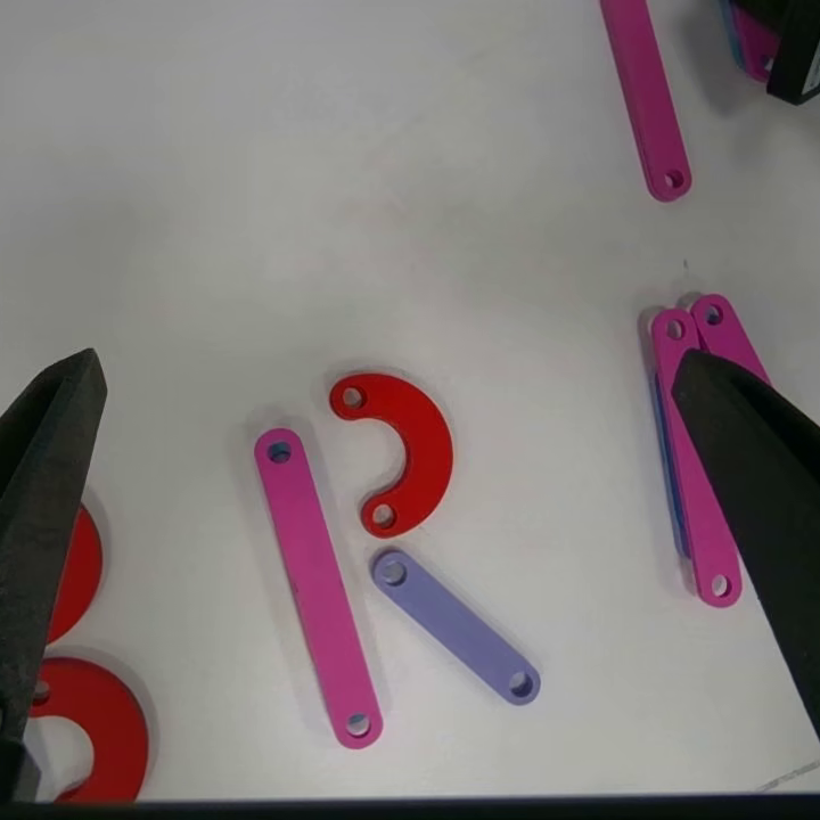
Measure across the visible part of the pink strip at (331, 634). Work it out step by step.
Real span ≈ 13.2 cm
Opposite edges: (272, 429), (363, 746)
Span in pixels = √((363 - 272)² + (746 - 429)²) = 330 px
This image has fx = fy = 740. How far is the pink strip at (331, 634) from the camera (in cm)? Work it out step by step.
Distance from the camera = focal length × real span / span in pixels = 740 × 13.2 / 330 = 29.6 cm
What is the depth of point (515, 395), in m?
0.320
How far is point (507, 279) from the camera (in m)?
0.324
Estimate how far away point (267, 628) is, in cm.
29.9
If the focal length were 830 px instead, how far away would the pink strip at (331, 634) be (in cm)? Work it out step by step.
Distance from the camera = focal length × real span / span in pixels = 830 × 13.2 / 330 = 33.2 cm
